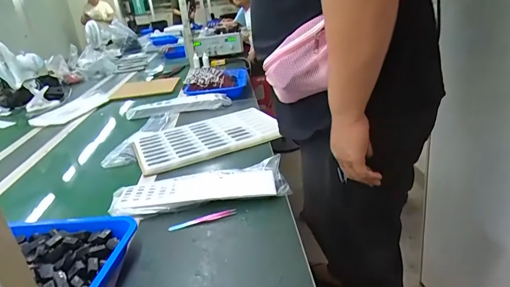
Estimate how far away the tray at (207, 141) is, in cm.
102.2
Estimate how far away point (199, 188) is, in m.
0.72
